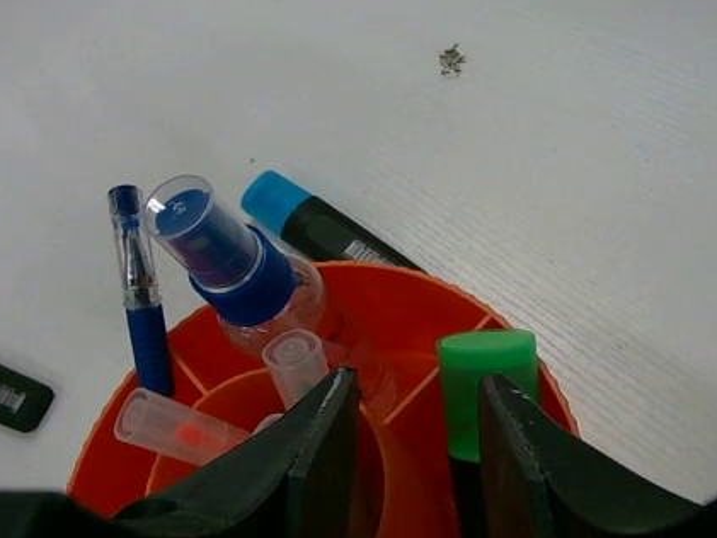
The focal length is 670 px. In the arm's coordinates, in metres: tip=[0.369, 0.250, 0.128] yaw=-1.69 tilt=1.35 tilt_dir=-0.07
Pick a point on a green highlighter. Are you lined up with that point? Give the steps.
Green highlighter: pixel (465, 394)
Spot straight below the gripper: (441, 425)
Gap right in the image ≈ 0.009 m
Gap up in the image ≈ 0.002 m
Image right, in the arm's axes = (cos(yaw), sin(yaw)) = (cos(-1.69), sin(-1.69)) = (-0.119, -0.993)
Image up, in the arm's axes = (-sin(yaw), cos(yaw)) = (0.993, -0.119)
Move = gap right × image right + gap up × image up = 0.009 × (-0.119, -0.993) + 0.002 × (0.993, -0.119) = (0.001, -0.009) m
New position = tip + move = (0.369, 0.250) + (0.001, -0.009) = (0.370, 0.241) m
Distance to move = √(0.001² + (-0.009)²) = 0.009 m
Lined up (within 0.02 m)? 0.009 < 0.02, so yes
